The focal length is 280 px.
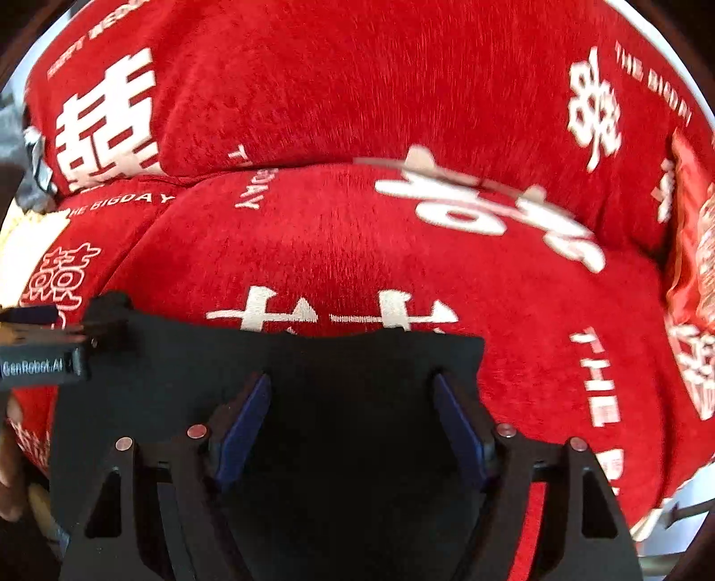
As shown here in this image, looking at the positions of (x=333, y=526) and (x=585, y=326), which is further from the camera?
(x=585, y=326)

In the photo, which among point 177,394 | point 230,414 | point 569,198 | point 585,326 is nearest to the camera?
point 230,414

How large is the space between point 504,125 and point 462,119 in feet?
0.19

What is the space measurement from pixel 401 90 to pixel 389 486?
0.38 metres

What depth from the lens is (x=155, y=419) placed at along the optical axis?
0.13 m

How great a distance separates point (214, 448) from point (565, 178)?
0.48 m

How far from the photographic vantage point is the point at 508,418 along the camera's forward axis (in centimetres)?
16.2

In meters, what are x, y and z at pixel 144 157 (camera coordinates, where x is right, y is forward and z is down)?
(-0.380, 0.345, -0.276)

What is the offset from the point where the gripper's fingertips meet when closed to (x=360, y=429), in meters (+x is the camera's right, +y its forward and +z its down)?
(0.004, 0.003, 0.026)

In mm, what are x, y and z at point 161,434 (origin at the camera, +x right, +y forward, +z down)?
(-114, 125, 77)

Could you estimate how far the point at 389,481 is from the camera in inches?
4.66

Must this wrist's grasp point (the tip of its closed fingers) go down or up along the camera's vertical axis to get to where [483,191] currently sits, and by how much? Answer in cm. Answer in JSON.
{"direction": "up", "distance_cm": 20.1}

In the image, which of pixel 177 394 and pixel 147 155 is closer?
pixel 177 394

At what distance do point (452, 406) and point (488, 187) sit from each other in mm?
348

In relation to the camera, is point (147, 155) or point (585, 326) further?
point (147, 155)

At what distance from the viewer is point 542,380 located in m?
0.18

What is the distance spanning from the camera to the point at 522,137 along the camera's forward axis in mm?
259

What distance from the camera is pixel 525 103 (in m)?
0.22

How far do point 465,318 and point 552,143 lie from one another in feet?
0.98

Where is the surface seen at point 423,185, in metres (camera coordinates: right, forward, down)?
(0.093, 0.318, -0.156)

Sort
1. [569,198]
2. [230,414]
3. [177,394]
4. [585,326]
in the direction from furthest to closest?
1. [569,198]
2. [585,326]
3. [177,394]
4. [230,414]

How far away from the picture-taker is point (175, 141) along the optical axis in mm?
323

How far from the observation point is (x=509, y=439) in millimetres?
72

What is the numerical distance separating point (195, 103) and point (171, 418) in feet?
1.38

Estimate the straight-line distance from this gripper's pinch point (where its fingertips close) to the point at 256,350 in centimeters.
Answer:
6.2

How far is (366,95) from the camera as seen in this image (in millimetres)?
265

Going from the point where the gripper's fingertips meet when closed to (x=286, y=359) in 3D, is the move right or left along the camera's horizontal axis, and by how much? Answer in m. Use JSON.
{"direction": "left", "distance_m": 0.037}
